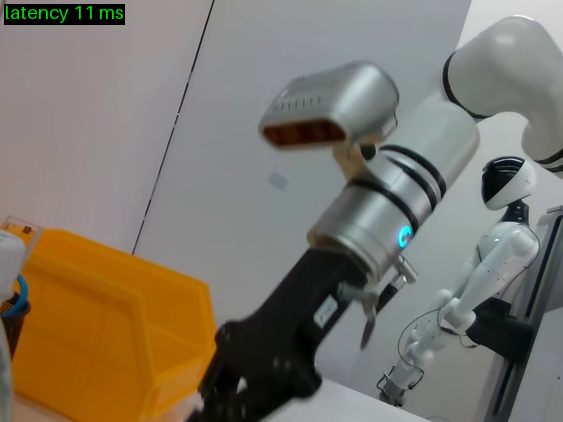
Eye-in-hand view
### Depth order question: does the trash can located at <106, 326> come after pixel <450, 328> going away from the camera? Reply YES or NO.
NO

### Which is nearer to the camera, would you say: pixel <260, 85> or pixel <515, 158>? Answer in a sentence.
In this photo, of pixel <260, 85> and pixel <515, 158>, the one closer to the camera is pixel <260, 85>.

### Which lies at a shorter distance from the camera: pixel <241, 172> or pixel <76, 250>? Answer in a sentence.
Comparing pixel <241, 172> with pixel <76, 250>, the nearer to the camera is pixel <76, 250>.

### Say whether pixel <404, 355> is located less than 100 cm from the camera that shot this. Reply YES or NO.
NO

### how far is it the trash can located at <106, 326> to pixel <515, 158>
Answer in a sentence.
The actual distance between the trash can located at <106, 326> and pixel <515, 158> is close to 193.0 cm.

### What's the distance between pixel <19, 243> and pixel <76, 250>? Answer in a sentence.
Going straight from pixel <19, 243> to pixel <76, 250> covers 40.6 cm.

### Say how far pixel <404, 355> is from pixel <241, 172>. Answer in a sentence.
Pixel <404, 355> and pixel <241, 172> sit about 130.3 cm from each other.

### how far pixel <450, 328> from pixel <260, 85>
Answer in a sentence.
Measured in 3D, the distance from pixel <450, 328> to pixel <260, 85> is 128.9 cm.

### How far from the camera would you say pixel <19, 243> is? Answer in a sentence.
From the viewpoint of this photo, pixel <19, 243> is 18.2 cm away.

